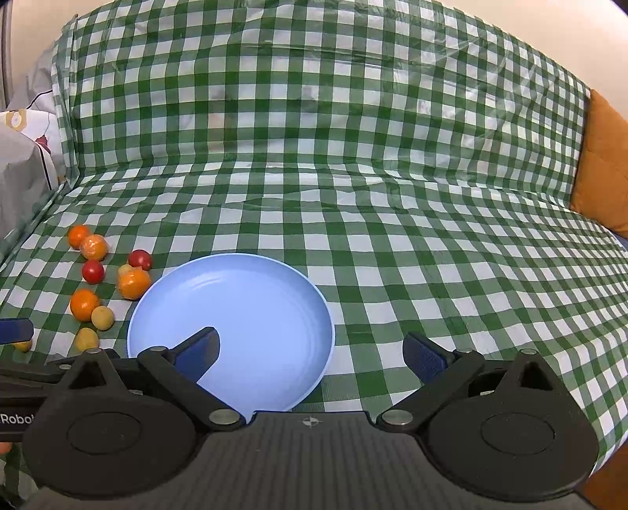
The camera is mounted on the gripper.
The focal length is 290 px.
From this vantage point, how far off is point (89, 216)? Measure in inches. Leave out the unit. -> 15.5
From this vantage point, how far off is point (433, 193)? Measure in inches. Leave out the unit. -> 20.9
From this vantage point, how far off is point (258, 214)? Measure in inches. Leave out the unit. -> 17.2
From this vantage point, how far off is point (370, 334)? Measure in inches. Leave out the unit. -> 11.9
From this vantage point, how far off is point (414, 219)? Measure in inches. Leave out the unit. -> 18.4
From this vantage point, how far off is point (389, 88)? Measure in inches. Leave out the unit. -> 20.1
